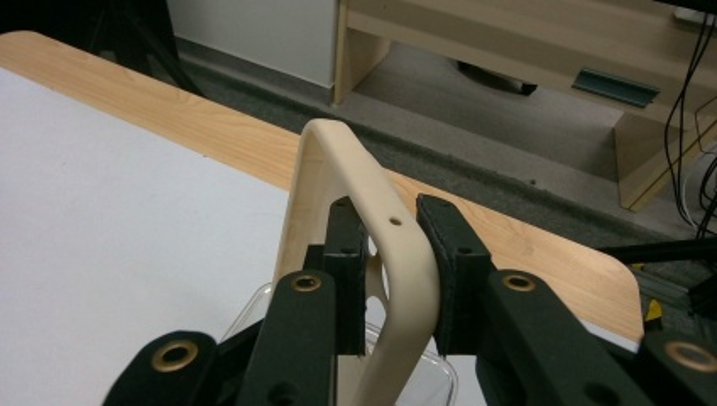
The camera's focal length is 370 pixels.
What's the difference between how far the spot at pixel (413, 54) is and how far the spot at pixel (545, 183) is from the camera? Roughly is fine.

23 inches

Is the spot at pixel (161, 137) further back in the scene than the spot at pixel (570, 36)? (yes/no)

no

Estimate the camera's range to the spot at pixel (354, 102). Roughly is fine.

63 inches

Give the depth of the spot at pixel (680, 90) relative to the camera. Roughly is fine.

39 inches

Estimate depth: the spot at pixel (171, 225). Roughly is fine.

11 inches

